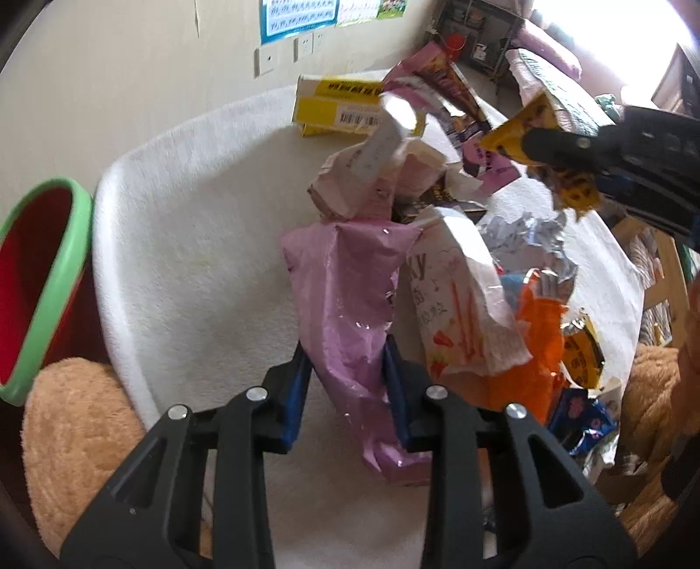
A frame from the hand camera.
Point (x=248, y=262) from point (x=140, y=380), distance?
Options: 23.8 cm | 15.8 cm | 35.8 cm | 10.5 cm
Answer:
10.5 cm
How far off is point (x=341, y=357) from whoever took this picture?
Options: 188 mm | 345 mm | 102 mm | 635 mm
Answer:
102 mm
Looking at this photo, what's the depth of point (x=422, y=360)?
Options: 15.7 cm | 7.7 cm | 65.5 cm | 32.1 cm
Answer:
15.7 cm
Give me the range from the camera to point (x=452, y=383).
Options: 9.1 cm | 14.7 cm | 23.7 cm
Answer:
14.7 cm
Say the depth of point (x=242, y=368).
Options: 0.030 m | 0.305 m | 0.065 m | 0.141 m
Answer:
0.141 m
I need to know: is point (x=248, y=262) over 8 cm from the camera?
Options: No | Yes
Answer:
Yes
